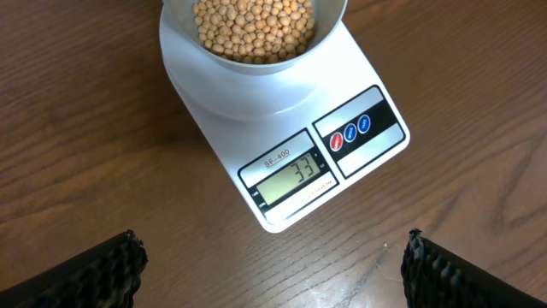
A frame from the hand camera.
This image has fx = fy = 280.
Prompt: Using the camera axes x forward, y right, z down, what are the x, y, z coordinates of the display in inches?
Response: (8.9, 0.6, 0.7)

